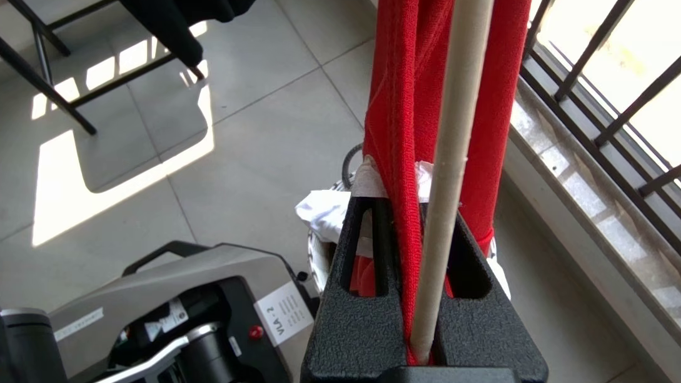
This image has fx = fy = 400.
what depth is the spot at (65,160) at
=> ~1.36m
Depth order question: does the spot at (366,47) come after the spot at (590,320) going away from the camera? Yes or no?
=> yes
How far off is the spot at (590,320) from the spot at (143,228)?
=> ~1.25m
